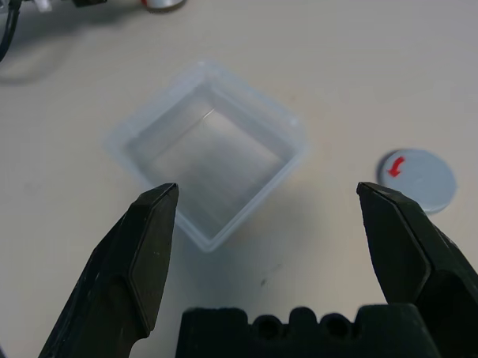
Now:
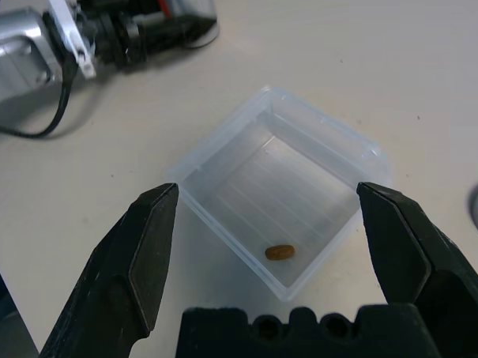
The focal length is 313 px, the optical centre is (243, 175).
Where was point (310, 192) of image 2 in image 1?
[242, 160]
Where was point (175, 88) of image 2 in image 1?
[118, 60]
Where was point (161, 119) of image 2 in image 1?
[104, 90]
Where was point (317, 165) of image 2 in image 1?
[250, 136]
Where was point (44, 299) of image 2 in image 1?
out of view
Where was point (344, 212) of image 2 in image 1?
[270, 178]
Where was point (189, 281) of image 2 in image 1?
hidden
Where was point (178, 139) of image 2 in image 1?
[120, 110]
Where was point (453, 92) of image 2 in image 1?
[375, 72]
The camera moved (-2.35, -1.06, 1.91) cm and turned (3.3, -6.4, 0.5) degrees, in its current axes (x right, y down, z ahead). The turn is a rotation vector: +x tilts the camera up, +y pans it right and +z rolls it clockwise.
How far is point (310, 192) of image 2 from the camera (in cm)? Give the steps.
Same point in image 1: (242, 160)
Lens distortion: small
Corrected for the turn = (242, 160) rotated by (-3.3, 6.4, -0.5) degrees = (277, 178)
Shift in x = 277 - 310 = -33 px
Pixels from centre = 277 - 243 = 34 px
Depth = (focal length * move right - pixels from centre * move ahead) / shift = (313 * (-2.35) - 34 * 1.91) / (-33) = (-735.55 - 64.94) / (-33) = -800.49 / (-33) = 24.3 cm
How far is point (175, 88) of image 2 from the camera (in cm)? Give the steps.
Same point in image 1: (118, 60)
Lens distortion: small
Corrected for the turn = (118, 60) rotated by (-3.3, 6.4, -0.5) degrees = (158, 85)
Shift in x = 158 - 175 = -17 px
Pixels from centre = 158 - 243 = -85 px
Depth = (focal length * move right - pixels from centre * move ahead) / shift = (313 * (-2.35) - (-85) * 1.91) / (-17) = (-735.55 - (-162.35)) / (-17) = -573.2 / (-17) = 33.7 cm
